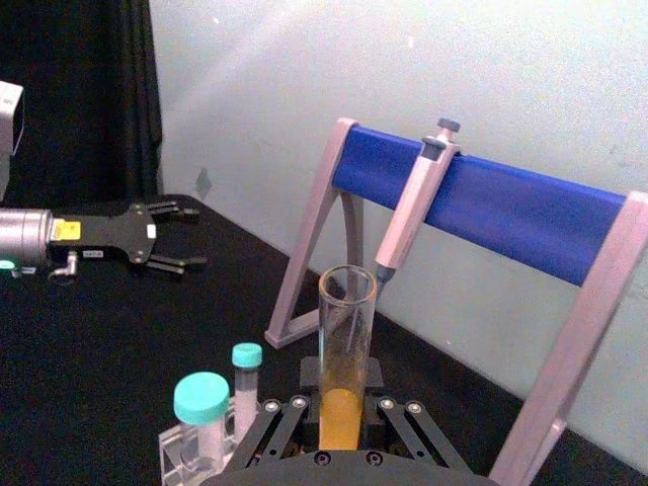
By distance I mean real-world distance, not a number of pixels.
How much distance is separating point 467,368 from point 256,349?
31.3 centimetres

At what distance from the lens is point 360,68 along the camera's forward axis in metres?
0.523

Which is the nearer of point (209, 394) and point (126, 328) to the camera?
point (209, 394)

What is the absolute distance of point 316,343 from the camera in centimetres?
50.4

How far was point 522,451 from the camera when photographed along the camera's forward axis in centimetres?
29.7

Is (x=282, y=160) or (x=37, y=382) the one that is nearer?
(x=37, y=382)

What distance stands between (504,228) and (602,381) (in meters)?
0.218

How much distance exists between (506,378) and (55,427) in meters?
0.474

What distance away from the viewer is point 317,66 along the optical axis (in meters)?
0.576

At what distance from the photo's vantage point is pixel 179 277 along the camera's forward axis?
16.32 inches

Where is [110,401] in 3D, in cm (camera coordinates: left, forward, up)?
(20.7, 38.9, -15.6)

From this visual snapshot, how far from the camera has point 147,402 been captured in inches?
15.45

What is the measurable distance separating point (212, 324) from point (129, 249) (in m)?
0.158

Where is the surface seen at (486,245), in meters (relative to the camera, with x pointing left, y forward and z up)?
(-0.135, 0.325, -0.002)

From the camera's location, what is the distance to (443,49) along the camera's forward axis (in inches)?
17.28

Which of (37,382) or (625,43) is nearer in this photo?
(625,43)

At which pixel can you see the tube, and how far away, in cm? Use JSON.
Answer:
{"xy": [343, 376], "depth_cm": 13.1}

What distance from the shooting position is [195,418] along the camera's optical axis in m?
0.241
